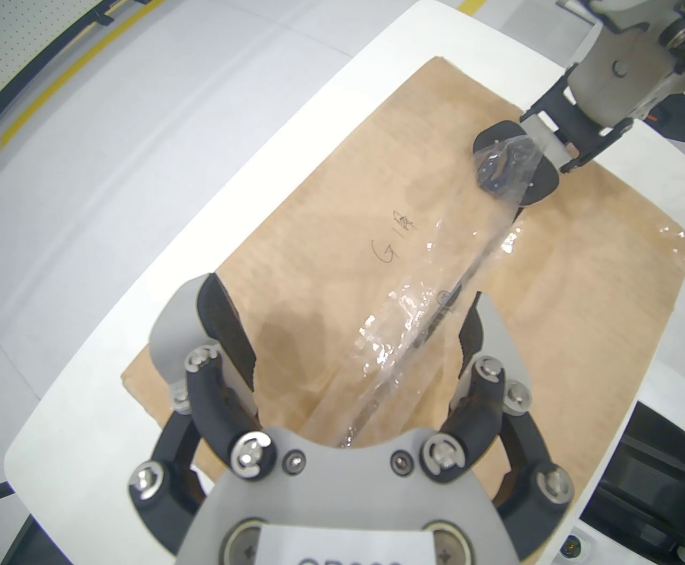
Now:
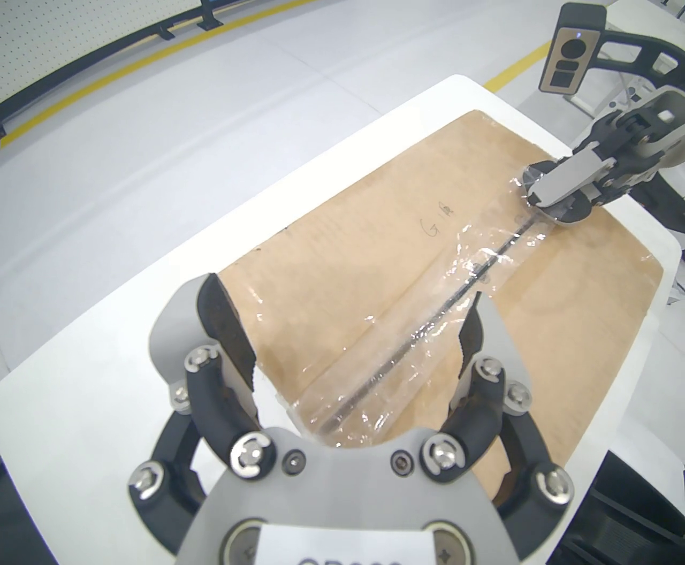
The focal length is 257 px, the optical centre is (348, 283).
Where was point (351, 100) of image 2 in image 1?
[317, 48]
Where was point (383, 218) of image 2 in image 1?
[322, 249]
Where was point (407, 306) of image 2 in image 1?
[361, 365]
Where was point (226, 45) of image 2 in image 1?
[168, 14]
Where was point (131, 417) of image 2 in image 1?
[134, 462]
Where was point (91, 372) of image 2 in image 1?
[86, 425]
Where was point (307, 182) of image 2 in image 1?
[261, 178]
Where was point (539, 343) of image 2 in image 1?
[531, 382]
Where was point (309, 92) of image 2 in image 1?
[268, 48]
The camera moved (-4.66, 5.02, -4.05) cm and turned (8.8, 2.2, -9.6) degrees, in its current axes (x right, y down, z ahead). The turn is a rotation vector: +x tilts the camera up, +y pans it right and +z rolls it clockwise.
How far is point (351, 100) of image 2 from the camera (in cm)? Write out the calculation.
Match in image 1: (317, 48)
Lens distortion: too large to triangulate
Estimated depth ~ 146.0 cm
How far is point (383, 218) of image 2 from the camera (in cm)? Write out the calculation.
Match in image 1: (322, 249)
Lens distortion: small
With the camera's turn undone = (322, 249) rotated by (-8.8, -2.2, 9.6) degrees = (315, 284)
Shift in x = 315 - 383 = -68 px
Pixels from centre = 315 - 348 = -33 px
Depth = (focal length * move right - pixels from centre * move ahead) / shift = (257 * (-4.66) - (-33) * (-4.05)) / (-68) = (-1197.62 - 133.65) / (-68) = -1331.27 / (-68) = 19.6 cm
